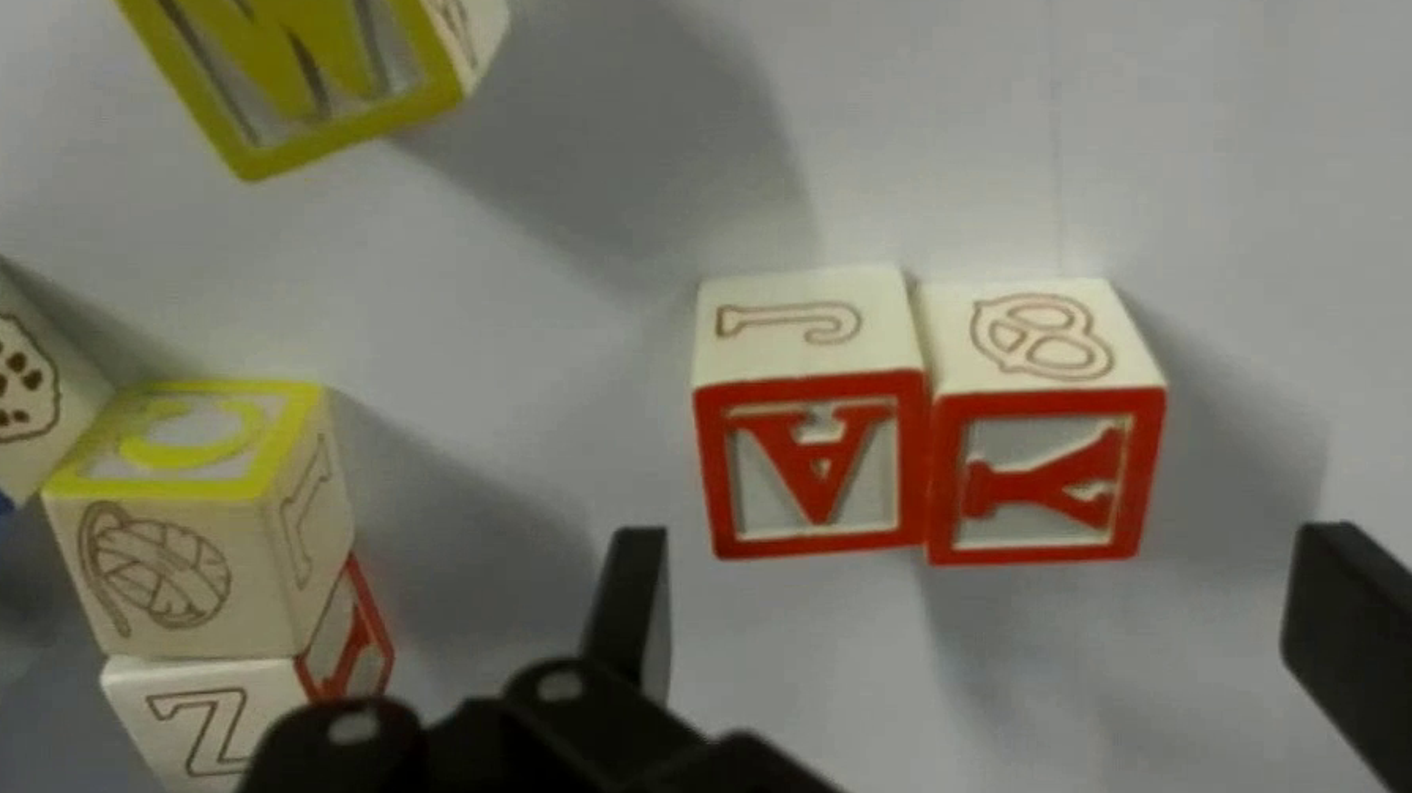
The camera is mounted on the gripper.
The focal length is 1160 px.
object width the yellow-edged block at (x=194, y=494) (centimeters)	4.3
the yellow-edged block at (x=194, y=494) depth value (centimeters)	15.7
